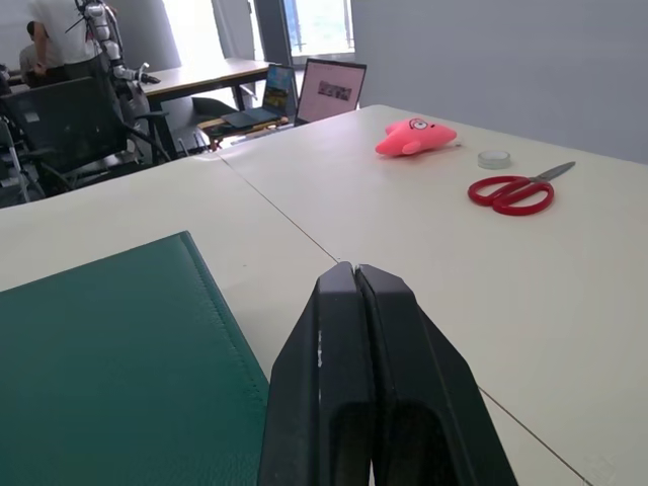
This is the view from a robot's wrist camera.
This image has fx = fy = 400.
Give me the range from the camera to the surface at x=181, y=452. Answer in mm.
Approximately 148 mm.
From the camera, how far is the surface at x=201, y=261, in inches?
Approximately 10.5 in.
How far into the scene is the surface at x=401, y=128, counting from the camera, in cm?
Approximately 58.7 cm.
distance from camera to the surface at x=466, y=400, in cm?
Approximately 6.2 cm.
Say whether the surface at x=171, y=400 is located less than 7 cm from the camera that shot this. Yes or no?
No.
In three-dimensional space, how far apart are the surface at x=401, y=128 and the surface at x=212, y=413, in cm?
Approximately 51.6 cm.
